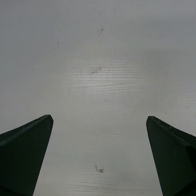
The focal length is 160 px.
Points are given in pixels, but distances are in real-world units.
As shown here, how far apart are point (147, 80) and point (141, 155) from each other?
0.137 m

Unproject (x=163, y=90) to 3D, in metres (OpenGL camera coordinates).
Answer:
(0.120, 0.014, -0.289)

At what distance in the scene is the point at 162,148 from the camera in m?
0.107

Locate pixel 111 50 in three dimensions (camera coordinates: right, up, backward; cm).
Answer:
(2.8, 9.4, -31.7)

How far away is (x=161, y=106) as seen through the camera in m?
0.286

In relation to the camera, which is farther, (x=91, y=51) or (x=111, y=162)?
(x=91, y=51)

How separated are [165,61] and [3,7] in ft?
1.249

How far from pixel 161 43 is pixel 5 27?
341mm

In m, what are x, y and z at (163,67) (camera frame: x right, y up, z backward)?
(0.122, 0.057, -0.294)

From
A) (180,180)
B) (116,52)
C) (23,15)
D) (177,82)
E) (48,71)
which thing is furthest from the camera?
(23,15)

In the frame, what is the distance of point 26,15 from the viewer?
36.5cm

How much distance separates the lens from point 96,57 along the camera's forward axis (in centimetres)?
32.1

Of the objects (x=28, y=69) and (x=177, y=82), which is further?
(x=28, y=69)

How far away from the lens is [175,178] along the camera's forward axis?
0.286 feet

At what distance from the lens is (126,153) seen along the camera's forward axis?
11.25 inches

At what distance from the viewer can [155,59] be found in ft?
0.981

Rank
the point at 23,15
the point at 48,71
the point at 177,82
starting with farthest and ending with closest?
the point at 23,15 > the point at 48,71 > the point at 177,82

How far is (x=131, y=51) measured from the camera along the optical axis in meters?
0.309

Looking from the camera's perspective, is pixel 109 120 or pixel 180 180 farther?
pixel 109 120

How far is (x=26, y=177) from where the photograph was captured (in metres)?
0.103

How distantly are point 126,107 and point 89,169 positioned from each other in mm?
133

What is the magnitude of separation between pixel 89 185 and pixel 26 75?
253mm

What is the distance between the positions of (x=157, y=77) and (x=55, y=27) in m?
0.236
